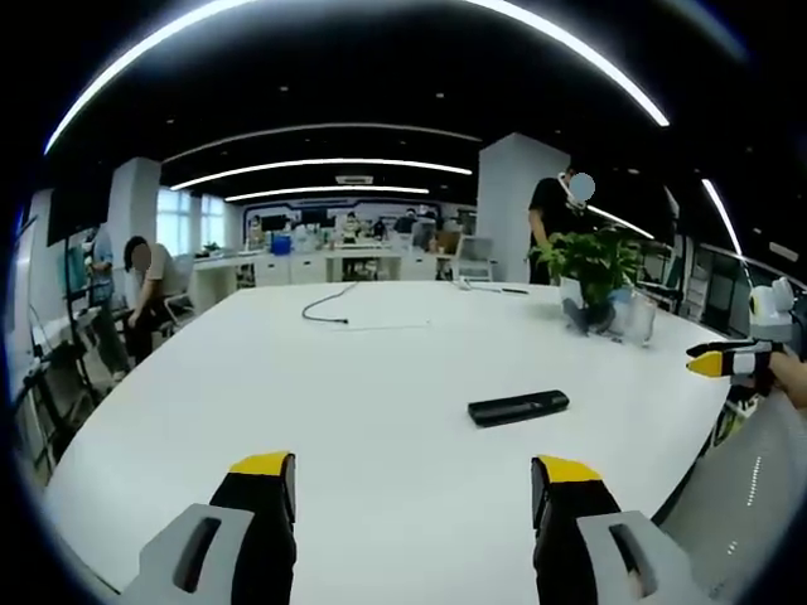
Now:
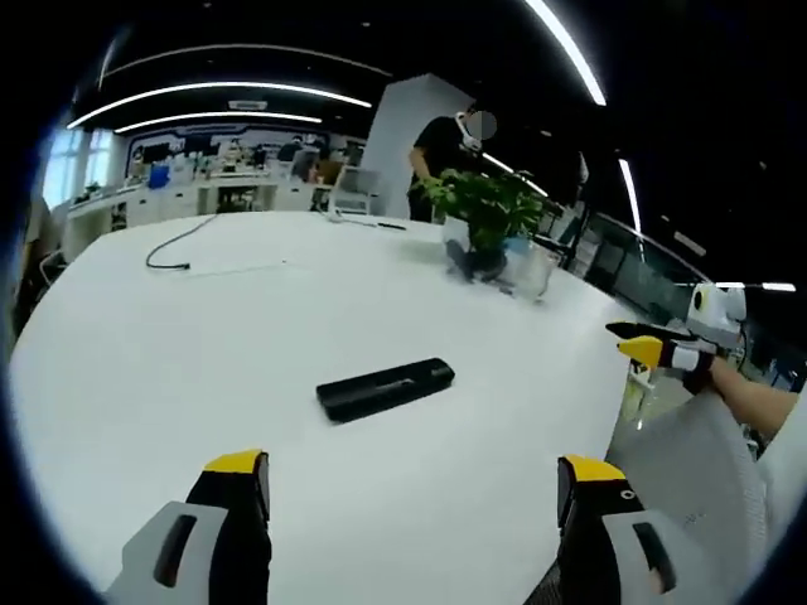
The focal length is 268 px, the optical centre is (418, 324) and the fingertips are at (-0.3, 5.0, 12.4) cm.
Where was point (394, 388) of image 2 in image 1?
[524, 408]
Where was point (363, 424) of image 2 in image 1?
[500, 431]
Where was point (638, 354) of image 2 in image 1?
[704, 369]
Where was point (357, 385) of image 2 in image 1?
[497, 404]
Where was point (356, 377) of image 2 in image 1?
[496, 399]
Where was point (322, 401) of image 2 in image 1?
[472, 413]
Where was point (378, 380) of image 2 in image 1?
[513, 402]
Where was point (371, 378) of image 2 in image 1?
[507, 400]
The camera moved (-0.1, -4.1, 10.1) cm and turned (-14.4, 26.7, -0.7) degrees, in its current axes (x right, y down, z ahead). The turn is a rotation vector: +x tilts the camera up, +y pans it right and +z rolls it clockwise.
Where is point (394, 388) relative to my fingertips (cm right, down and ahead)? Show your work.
Same point in image 1: (524, 408)
Lens distortion: too large to triangulate
Depth by eye ≈ 25.7 cm
Right of the camera ≈ -2.3 cm
Down from the camera ≈ 6.3 cm
Offset = (right, down, depth) − fingertips = (-2.3, 6.3, 25.7) − (-0.3, 5.0, 12.4) = (-2.0, 1.3, 13.3) cm
Between the fingers? no
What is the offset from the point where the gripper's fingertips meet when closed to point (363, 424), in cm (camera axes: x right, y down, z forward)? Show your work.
Same point in image 1: (500, 431)
Lens distortion: too large to triangulate
Depth by eye ≈ 22.2 cm
Right of the camera ≈ -4.8 cm
Down from the camera ≈ 8.8 cm
Offset = (right, down, depth) − fingertips = (-4.8, 8.8, 22.2) − (-0.3, 5.0, 12.4) = (-4.5, 3.8, 9.8) cm
Between the fingers? no
